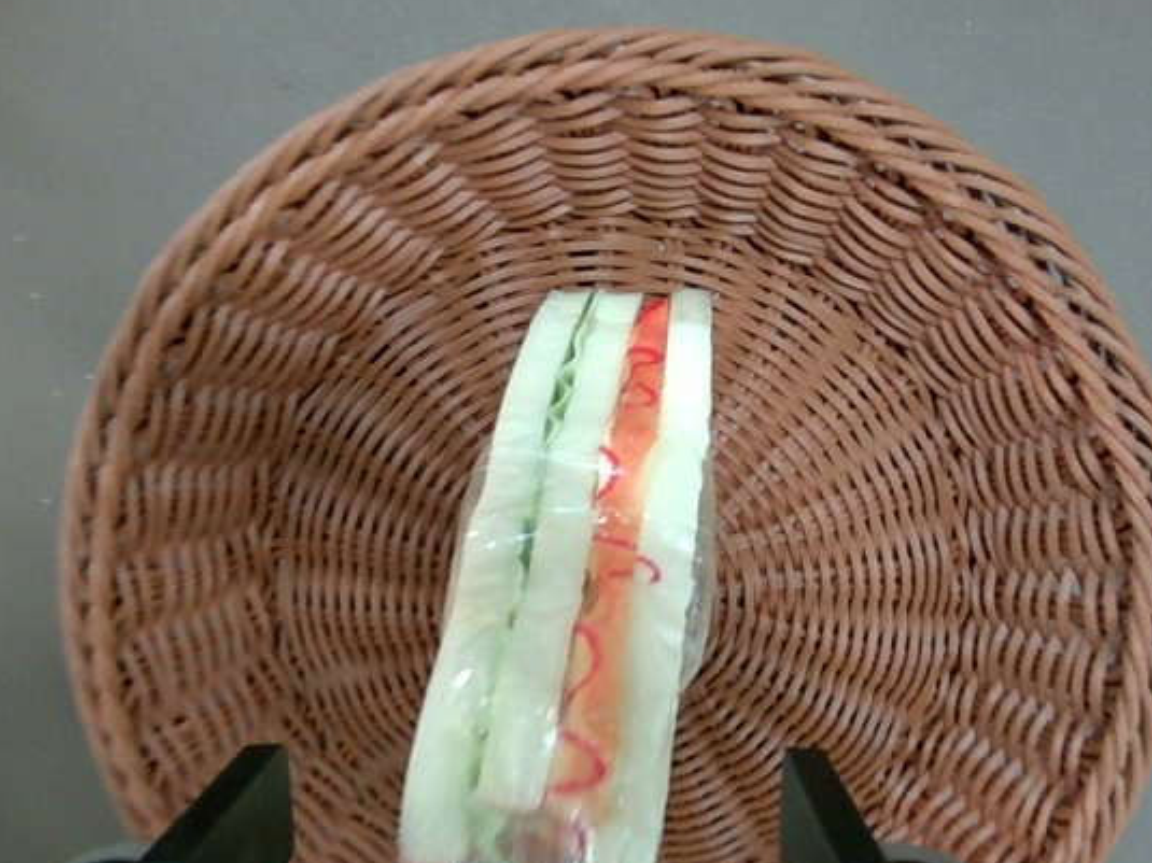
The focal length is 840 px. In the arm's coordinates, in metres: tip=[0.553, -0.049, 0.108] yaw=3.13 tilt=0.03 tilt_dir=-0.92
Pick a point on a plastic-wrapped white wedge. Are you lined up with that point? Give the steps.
Plastic-wrapped white wedge: at (571, 590)
Spot straight below the gripper: (542, 760)
Error right in the picture ≈ 0.006 m
Error up in the picture ≈ 0.031 m
Picture right, in the arm's axes = (cos(yaw), sin(yaw)) = (cos(3.13), sin(3.13)) = (-1.000, 0.012)
Picture up, in the arm's axes = (-sin(yaw), cos(yaw)) = (-0.012, -1.000)
Move = error right × picture right + error up × picture up = 0.006 × (-1.000, 0.012) + 0.031 × (-0.012, -1.000) = (-0.006, -0.031) m
Target = tip + move = (0.553, -0.049) + (-0.006, -0.031) = (0.547, -0.080) m
Distance to move = √((-0.006)² + (-0.031)²) = 0.032 m
Lined up (within 0.02 m)? 0.032 ≥ 0.02, so no
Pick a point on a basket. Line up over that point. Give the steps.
Basket: at (944, 571)
Spot straight below the gripper: (542, 760)
Error right in the picture ≈ 0.114 m
Error up in the picture ≈ 0.015 m
Picture right, in the arm's axes = (cos(yaw), sin(yaw)) = (cos(3.13), sin(3.13)) = (-1.000, 0.012)
Picture up, in the arm's axes = (-sin(yaw), cos(yaw)) = (-0.012, -1.000)
Move = error right × picture right + error up × picture up = 0.114 × (-1.000, 0.012) + 0.015 × (-0.012, -1.000) = (-0.114, -0.014) m
Target = tip + move = (0.553, -0.049) + (-0.114, -0.014) = (0.439, -0.063) m
Distance to move = √((-0.114)² + (-0.014)²) = 0.115 m
Lined up before the move (within 0.02 m)? 0.115 ≥ 0.02, so no
